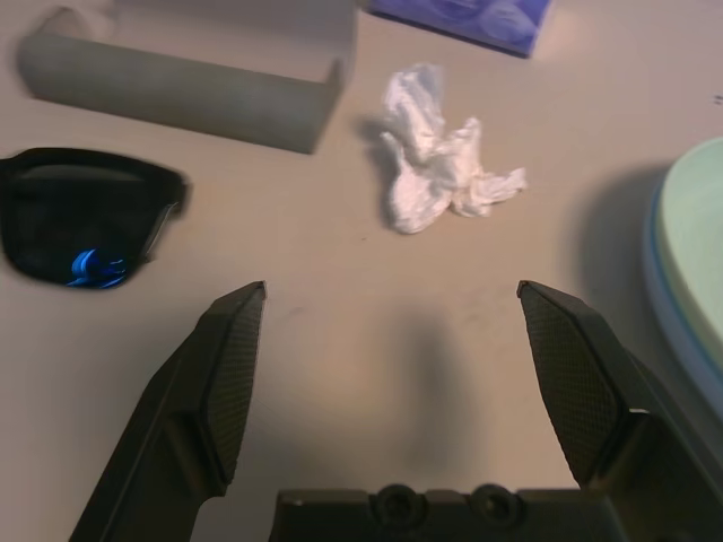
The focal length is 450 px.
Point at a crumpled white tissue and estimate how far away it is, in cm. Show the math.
Position in the image: (440, 169)
Edges: (426, 64), (463, 216)
Size in the image = sqrt((463 - 426)^2 + (216 - 64)^2) = 156 px
Actual size: about 7.3 cm
Distance = focal length * actual size / size in the image = 450 * 7.3 / 156 = 21.1 cm
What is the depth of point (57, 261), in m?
0.176
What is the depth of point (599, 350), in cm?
8.8
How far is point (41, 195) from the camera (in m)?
0.185
